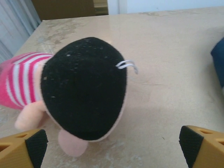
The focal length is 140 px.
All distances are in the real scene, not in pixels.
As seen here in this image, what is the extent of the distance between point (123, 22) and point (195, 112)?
267 millimetres

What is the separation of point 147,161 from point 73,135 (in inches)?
3.22

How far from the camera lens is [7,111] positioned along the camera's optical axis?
0.201m

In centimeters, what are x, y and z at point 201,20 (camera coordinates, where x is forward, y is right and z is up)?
(30.6, 20.5, 14.2)

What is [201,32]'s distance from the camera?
0.910 ft

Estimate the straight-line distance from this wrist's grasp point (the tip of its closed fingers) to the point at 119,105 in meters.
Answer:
0.035

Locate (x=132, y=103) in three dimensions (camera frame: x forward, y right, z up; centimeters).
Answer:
(18.8, 3.0, -2.6)

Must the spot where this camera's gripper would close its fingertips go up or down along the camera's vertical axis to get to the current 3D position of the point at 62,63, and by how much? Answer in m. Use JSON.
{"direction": "up", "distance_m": 0.053}

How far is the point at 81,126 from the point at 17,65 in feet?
0.339

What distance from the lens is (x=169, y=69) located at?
219mm

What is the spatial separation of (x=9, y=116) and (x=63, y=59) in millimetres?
139

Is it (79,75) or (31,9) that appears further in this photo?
(31,9)

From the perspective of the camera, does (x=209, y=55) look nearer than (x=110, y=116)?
No

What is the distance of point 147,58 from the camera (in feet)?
0.792

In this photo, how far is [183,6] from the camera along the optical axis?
1.306 ft

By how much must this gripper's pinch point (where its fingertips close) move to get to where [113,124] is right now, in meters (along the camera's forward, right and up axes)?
(0.031, 0.000, -0.002)

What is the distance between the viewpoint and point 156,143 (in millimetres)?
152

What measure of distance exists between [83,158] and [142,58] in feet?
0.594

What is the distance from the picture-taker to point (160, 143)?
15.2 cm

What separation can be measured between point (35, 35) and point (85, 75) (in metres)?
0.301

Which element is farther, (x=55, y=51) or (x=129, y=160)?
(x=55, y=51)

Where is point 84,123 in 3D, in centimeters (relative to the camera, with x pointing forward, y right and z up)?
(12.4, -2.3, -3.6)

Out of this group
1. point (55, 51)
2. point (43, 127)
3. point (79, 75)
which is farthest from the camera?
point (55, 51)

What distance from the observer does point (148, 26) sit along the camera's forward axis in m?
0.315

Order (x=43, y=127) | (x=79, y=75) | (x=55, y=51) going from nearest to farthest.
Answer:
(x=79, y=75), (x=43, y=127), (x=55, y=51)

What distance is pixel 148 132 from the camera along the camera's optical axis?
0.161 m

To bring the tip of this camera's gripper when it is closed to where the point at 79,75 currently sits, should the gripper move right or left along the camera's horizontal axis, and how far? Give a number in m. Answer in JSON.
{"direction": "left", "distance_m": 0.030}
